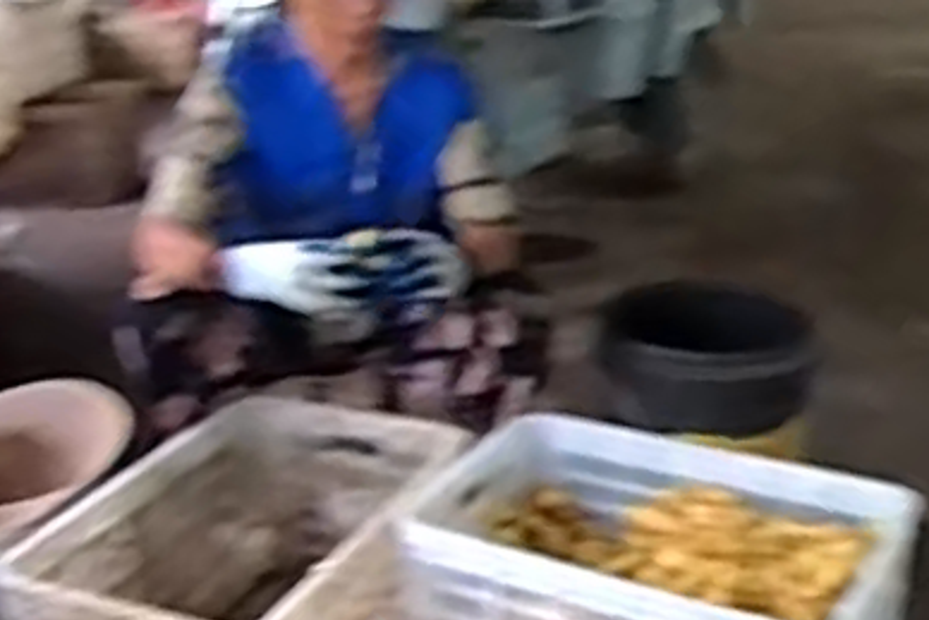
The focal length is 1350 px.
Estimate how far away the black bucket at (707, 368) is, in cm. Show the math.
Edge pixels: (595, 357), (819, 357)
Physical span ~ 30.6 cm
Span in the image = 819 - 595 = 224 px
Distance = focal length * physical span / span in the image = 1350 * 30.6 / 224 = 184.4 cm
